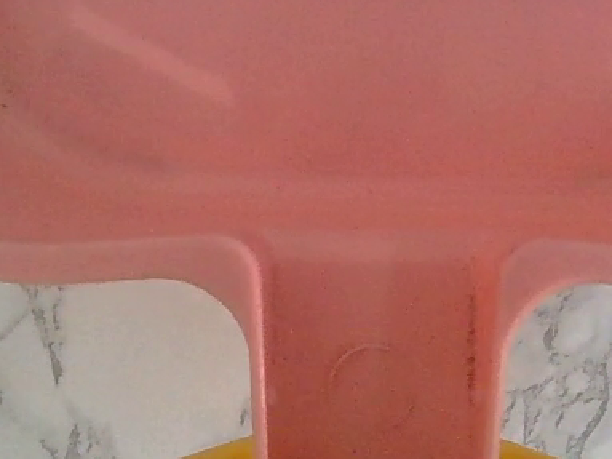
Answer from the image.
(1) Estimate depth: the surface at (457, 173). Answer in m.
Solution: 0.091
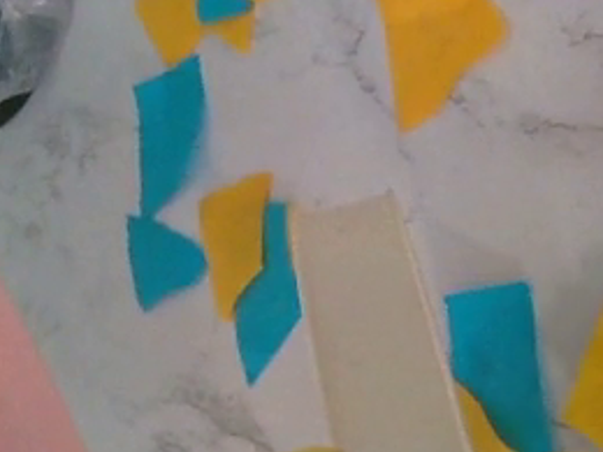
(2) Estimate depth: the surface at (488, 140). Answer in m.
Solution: 0.264
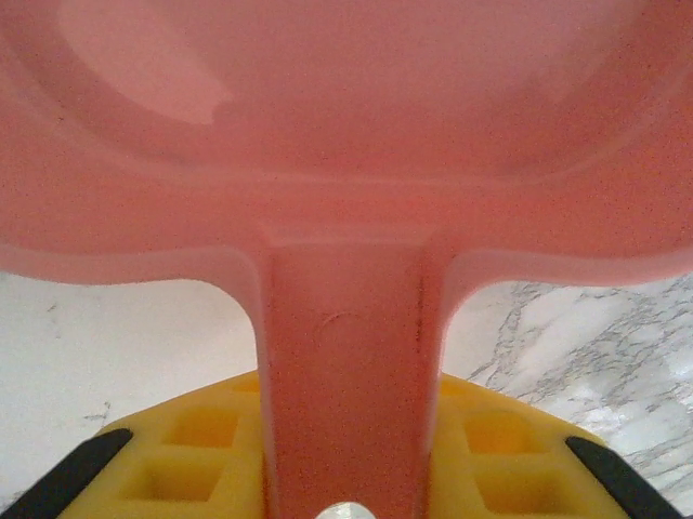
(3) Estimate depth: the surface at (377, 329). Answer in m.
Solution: 0.062
